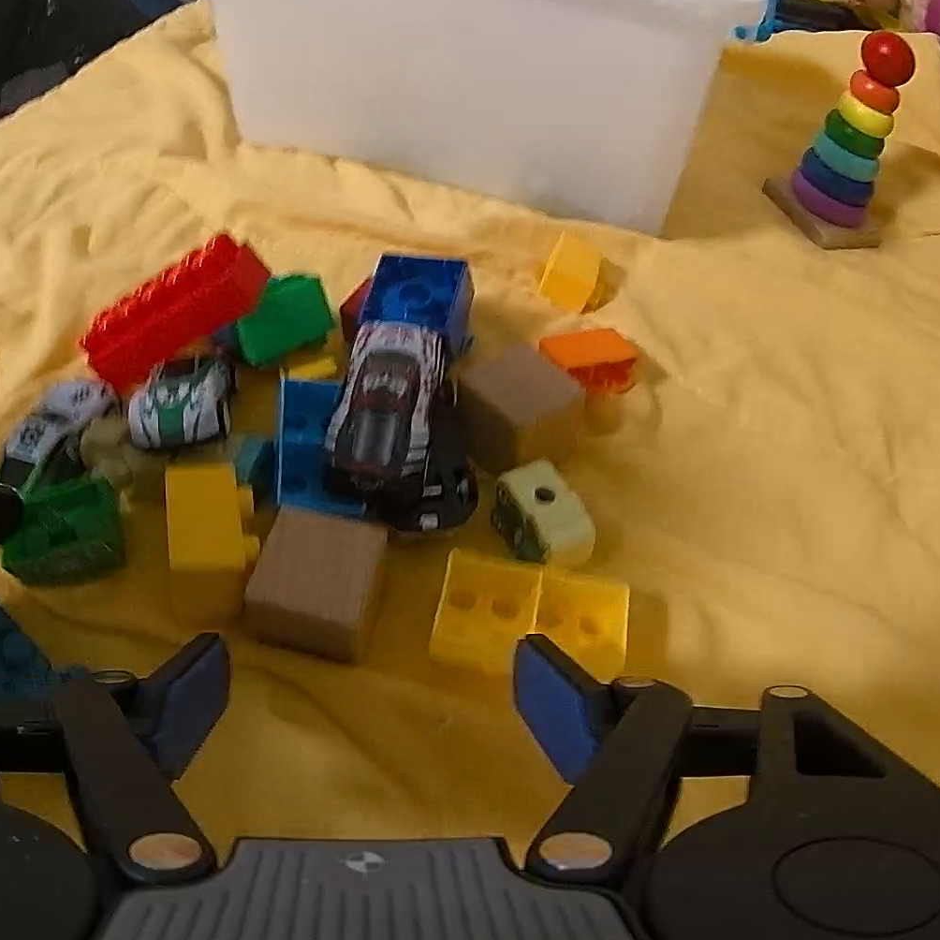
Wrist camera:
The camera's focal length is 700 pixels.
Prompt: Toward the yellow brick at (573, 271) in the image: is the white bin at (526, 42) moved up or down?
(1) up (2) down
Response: (2) down

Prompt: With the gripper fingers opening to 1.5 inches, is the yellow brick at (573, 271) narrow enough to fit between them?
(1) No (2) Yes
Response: (2) Yes

